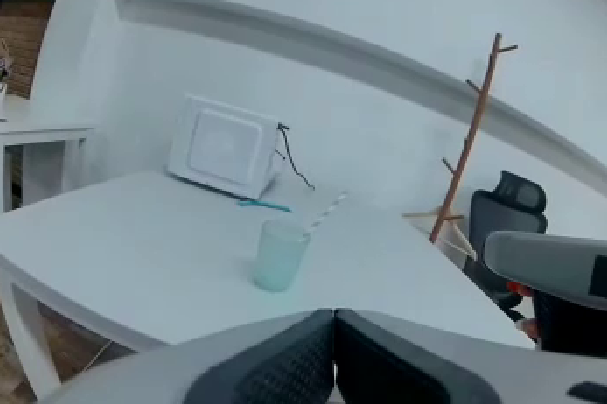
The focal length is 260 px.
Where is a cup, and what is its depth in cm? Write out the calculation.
Location: (282, 247)
Opposite edges: (257, 251), (301, 259)
Size in the image = sqrt((301 - 257)^2 + (259 - 251)^2) = 45 px
Real size ≈ 6.7 cm
Distance from the camera = focal length * real size / size in the image = 260 * 6.7 / 45 = 38.7 cm
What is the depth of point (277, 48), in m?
1.226
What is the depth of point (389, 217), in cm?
115.7
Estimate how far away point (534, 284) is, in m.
0.100
